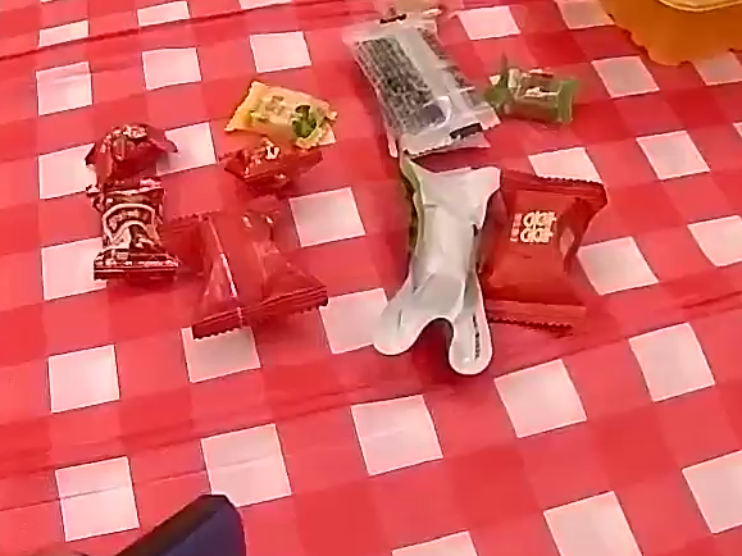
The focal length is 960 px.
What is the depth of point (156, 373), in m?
0.344
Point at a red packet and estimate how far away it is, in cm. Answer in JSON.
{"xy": [544, 242], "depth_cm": 37.4}
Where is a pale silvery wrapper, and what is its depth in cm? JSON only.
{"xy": [441, 268], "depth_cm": 36.2}
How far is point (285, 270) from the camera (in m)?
0.349
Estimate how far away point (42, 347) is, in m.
0.345
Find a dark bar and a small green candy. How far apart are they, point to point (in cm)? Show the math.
Dark bar: at (415, 82), depth ≈ 43.1 cm
Small green candy: at (531, 95), depth ≈ 44.9 cm
Gap across the image ≈ 5.3 cm
Depth gap = 44.9 - 43.1 = 1.8 cm
Total distance = √(gap across the image² + depth gap²) = √(5.3² + 1.8²) = 5.6 cm
